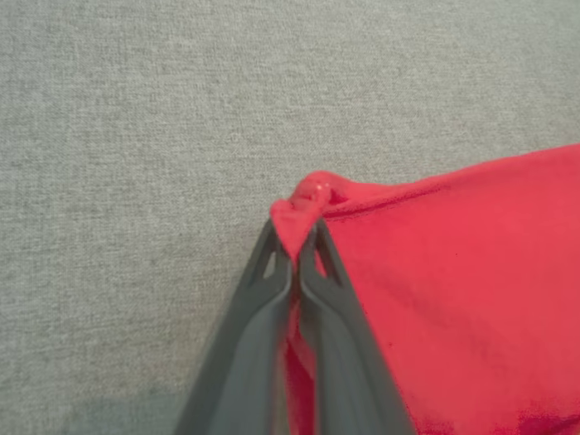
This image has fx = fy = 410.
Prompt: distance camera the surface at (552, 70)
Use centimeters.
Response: Approximately 24.0cm.

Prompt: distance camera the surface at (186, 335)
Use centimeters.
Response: Approximately 13.1cm.

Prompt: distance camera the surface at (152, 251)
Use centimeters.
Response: Approximately 13.7cm.

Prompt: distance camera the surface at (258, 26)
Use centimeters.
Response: Approximately 19.2cm.

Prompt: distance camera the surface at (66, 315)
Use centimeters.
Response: Approximately 12.4cm.

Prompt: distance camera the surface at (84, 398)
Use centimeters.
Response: Approximately 11.7cm.

